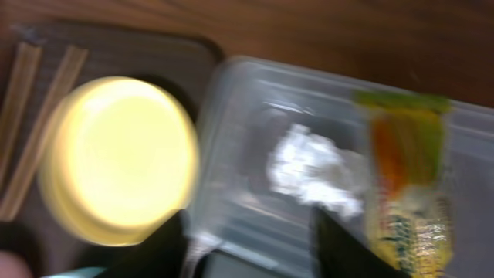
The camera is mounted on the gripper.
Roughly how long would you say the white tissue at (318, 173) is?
~85 millimeters.

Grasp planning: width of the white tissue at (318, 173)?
~57 millimeters.

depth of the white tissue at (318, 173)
~214 millimeters.

